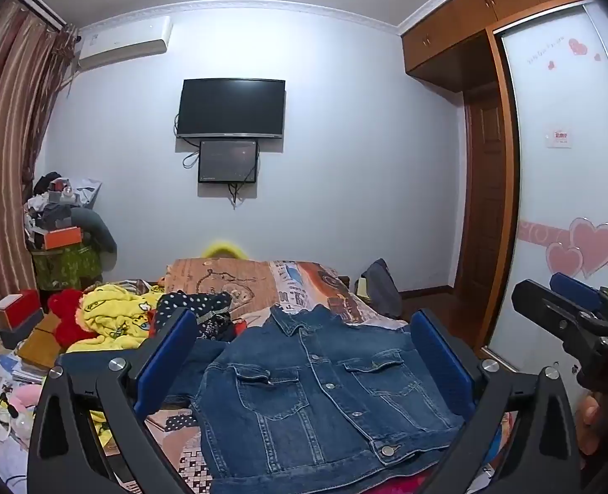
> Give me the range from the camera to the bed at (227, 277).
It's 3.2 ft away.
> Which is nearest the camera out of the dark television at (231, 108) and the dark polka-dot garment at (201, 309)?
The dark polka-dot garment, by the look of it.
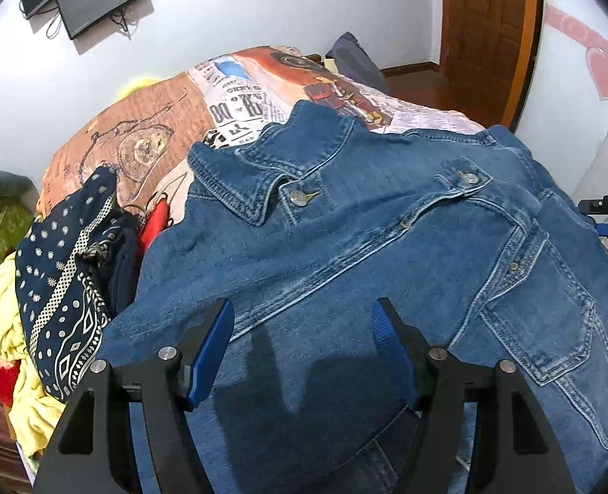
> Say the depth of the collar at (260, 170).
Looks like 0.8 ft.
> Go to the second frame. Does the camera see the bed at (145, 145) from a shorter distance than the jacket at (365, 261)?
No
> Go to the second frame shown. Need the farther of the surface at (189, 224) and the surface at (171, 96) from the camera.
That's the surface at (171, 96).
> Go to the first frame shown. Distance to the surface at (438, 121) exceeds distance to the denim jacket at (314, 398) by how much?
5.1 ft, approximately.
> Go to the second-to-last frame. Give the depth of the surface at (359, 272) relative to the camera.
Roughly 6.7 ft from the viewpoint.
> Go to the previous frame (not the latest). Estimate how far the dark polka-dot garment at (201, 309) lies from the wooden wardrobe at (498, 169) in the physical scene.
Best guess: 7.5 ft.
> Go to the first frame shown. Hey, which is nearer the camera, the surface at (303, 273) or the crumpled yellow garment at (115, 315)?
The crumpled yellow garment at (115, 315) is closer to the camera.
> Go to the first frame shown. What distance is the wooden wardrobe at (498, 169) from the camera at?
5.3 ft or so.
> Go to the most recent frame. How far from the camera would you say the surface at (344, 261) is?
0.6 ft from the camera.
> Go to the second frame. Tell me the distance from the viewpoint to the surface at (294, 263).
The surface at (294, 263) sits about 0.6 ft away.
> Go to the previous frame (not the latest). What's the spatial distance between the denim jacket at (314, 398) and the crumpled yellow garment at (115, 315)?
It comes to 2.0 ft.
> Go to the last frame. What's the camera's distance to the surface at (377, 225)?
The surface at (377, 225) sits about 0.7 ft away.
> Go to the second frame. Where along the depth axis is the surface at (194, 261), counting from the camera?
Maybe 0.6 ft.
